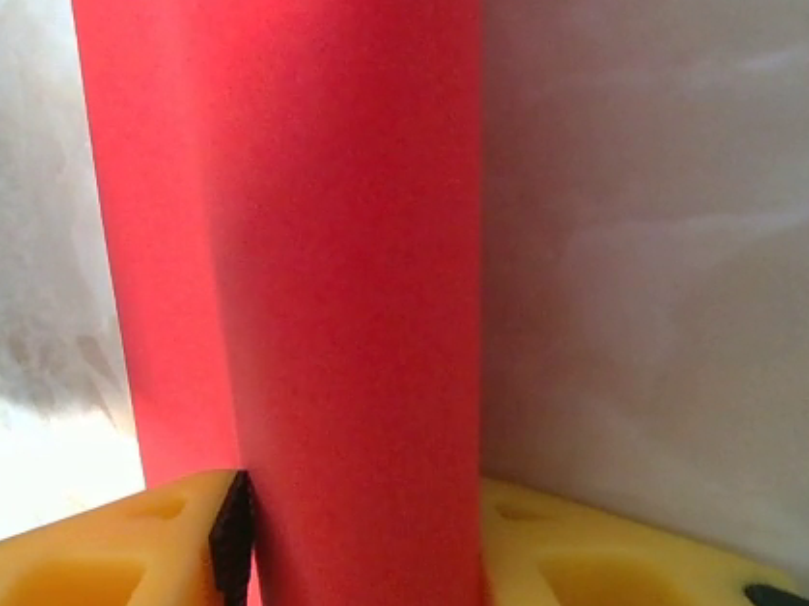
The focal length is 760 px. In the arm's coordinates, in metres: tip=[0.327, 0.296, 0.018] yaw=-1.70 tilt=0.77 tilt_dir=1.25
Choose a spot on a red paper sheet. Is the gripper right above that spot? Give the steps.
Red paper sheet: pixel (282, 259)
Spot straight below the gripper: (392, 471)
Gap right in the picture ~ 0.009 m (as if seen from straight overhead; perspective puts the point's pixel left of the landing spot)
Gap up in the picture ~ 0.040 m
Picture right, in the arm's axes = (cos(yaw), sin(yaw)) = (cos(-1.70), sin(-1.70)) = (-0.129, -0.992)
Picture up, in the arm's axes = (-sin(yaw), cos(yaw)) = (0.992, -0.129)
Move = gap right * picture right + gap up * picture up = 0.009 * (-0.129, -0.992) + 0.040 * (0.992, -0.129) = (0.039, -0.014) m
Target = tip + move = (0.327, 0.296) + (0.039, -0.014) = (0.366, 0.282) m
Distance to move = sqrt(0.039**2 + (-0.014)**2) = 0.041 m
Lined up (within 0.02 m)? 0.041 >= 0.02, so no
